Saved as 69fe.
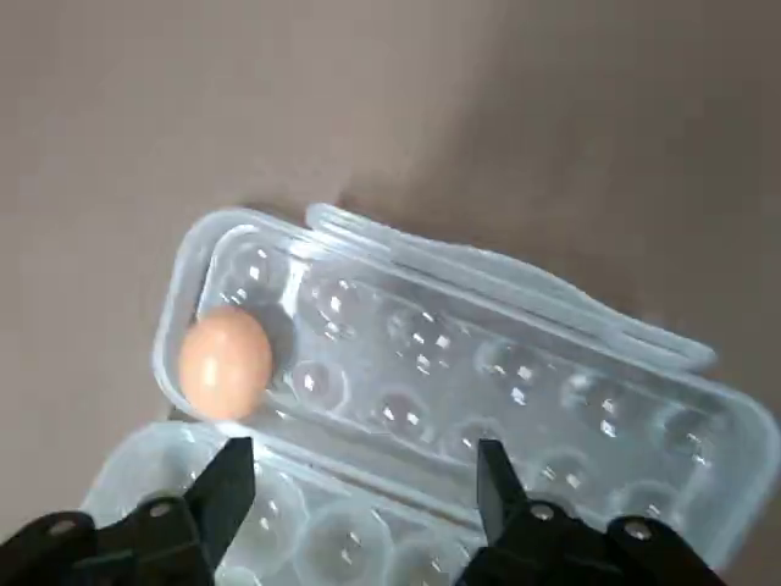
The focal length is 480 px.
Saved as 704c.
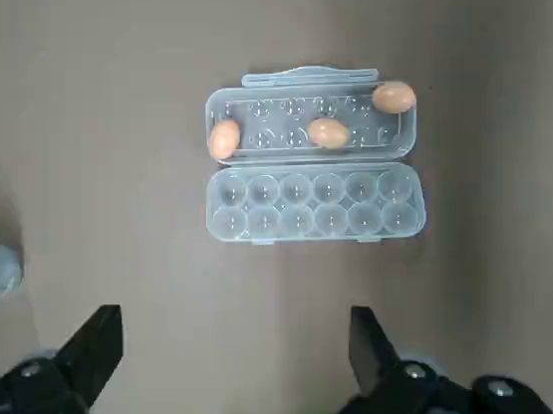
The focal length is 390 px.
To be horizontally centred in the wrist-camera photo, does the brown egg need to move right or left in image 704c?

left

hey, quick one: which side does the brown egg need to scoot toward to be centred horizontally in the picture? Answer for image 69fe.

right

